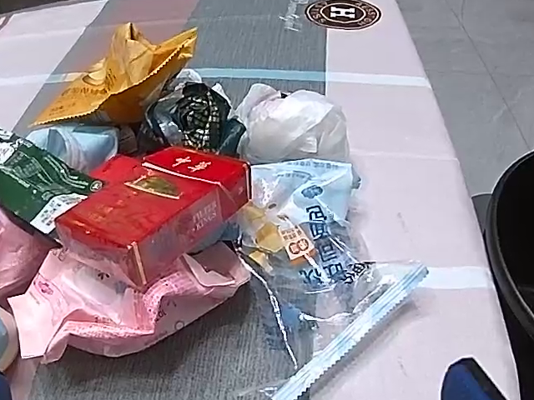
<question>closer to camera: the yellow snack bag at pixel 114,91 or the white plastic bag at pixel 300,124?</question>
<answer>the white plastic bag</answer>
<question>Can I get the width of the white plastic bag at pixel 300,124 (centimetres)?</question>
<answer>4.1 centimetres</answer>
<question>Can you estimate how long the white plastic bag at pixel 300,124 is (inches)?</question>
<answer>2.6 inches</answer>
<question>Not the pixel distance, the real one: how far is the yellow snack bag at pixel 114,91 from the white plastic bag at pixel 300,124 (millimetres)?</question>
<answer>148 millimetres</answer>
